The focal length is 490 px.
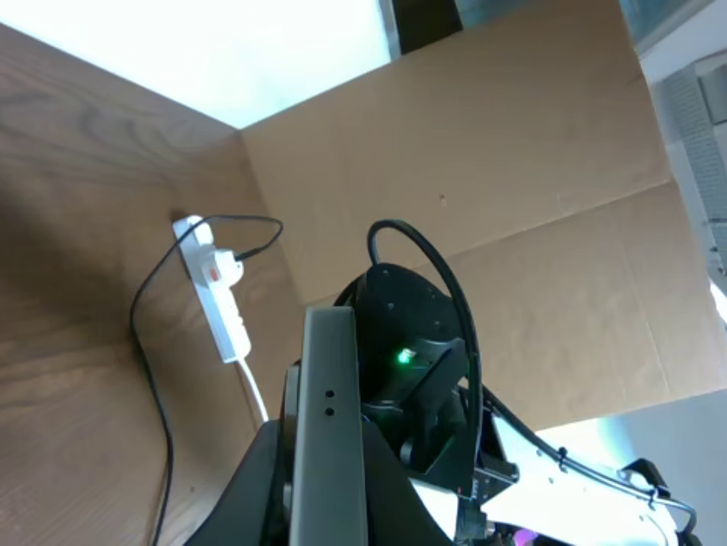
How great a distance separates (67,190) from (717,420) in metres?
3.801

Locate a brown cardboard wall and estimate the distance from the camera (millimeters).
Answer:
[527,197], 996 millimeters

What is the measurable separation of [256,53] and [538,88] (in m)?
0.546

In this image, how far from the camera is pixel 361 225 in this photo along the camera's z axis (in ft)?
3.502

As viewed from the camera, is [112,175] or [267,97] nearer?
[112,175]

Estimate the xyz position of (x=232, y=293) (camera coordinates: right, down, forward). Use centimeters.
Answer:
(-21.1, 3.3, 77.8)

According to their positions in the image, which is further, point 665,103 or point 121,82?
point 665,103

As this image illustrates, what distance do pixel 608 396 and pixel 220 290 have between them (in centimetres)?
79.1

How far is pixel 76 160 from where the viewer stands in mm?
509

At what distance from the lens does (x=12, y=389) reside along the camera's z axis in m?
0.348

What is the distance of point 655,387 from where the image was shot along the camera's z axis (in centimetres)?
98.9

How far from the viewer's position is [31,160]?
44.2 cm

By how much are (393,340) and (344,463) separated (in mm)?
156

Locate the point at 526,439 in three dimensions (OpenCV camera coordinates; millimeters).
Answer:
(112, 115, 348)

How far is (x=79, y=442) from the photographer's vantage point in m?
0.392

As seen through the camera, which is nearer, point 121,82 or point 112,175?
point 112,175

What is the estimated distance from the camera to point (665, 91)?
3.085m

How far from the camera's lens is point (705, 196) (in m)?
3.046
